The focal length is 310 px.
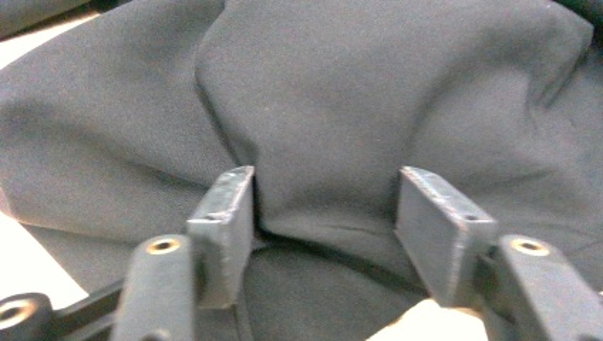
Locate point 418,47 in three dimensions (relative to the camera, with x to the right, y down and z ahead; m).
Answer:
(0.049, -0.051, 0.126)

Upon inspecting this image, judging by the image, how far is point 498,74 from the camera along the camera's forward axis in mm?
143

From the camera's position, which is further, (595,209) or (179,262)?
(595,209)

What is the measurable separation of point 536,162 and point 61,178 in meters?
0.182

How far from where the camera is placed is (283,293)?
0.108m

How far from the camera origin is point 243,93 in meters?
0.122

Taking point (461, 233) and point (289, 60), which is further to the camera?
point (289, 60)

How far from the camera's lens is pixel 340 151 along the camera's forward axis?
110mm

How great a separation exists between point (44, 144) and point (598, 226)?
210mm

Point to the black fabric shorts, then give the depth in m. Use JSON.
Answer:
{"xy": [342, 93], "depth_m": 0.118}

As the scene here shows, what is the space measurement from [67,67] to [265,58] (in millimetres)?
78

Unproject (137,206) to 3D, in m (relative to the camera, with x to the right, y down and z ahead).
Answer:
(-0.059, 0.013, 0.111)

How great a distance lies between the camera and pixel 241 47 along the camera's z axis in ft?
0.437

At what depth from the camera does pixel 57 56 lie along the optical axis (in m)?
0.125

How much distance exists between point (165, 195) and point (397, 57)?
0.347ft

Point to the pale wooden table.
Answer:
(29, 274)

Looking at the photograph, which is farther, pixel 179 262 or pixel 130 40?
pixel 130 40

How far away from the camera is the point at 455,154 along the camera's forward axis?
12.3cm

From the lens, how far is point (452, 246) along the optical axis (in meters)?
0.074
